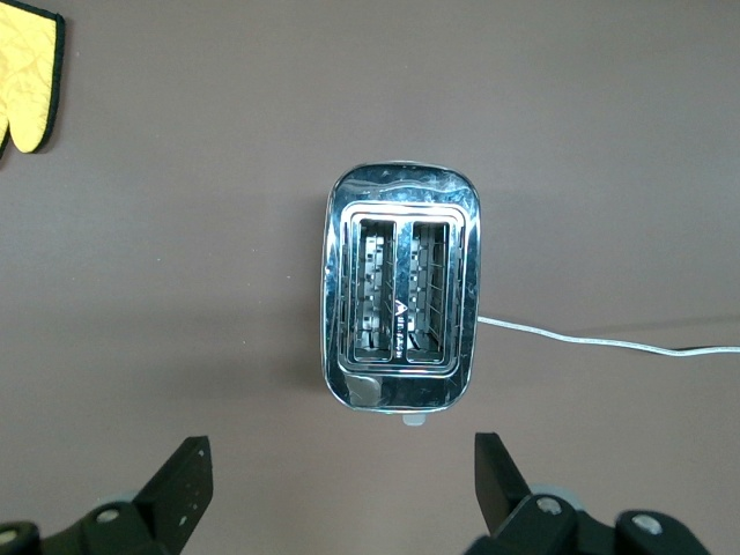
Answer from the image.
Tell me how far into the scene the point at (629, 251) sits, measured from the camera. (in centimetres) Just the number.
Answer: 62.7
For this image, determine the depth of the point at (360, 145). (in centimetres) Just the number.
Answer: 60.8
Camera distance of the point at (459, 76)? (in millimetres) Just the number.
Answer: 605
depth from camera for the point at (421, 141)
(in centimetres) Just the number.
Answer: 61.0
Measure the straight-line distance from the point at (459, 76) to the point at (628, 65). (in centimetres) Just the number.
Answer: 23.4
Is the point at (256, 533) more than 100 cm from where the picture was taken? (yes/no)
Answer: No.
